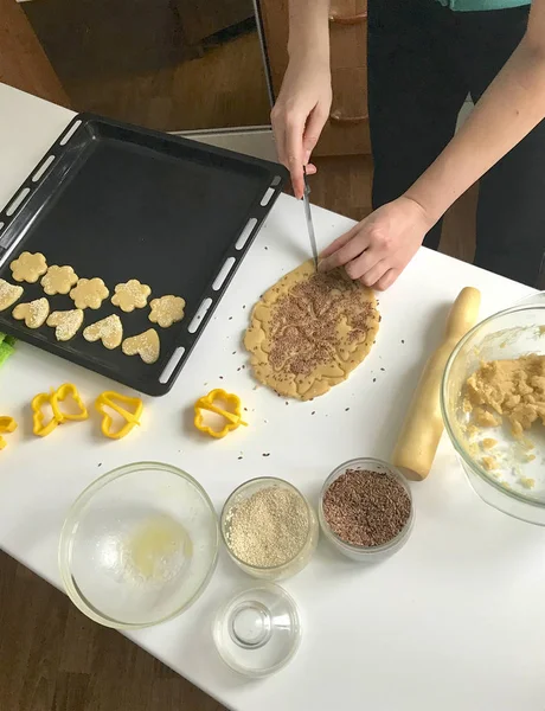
teleop here, will the glass mixing bowl located at (139,545) fit between the pads at 0.5 metres open? Yep
Ignore everything else; how wide is the rolled out dough located at (311,332)? Use m. Just the number. 0.24
which one is more distant the rolled out dough located at (311,332) or the bowl of ground poppy seed located at (366,510) rolled out dough
Give the 3D distance separating the small glass jar located at (297,555) and the glass mixing bowl located at (139,545). Use m. Just the number. 0.25
Can I get the width of the small glass jar located at (297,555)? Use m. Just the number. 0.15
How far off is the small glass jar located at (297,555) from whoever took this picture? Use m. Just the number. 1.49
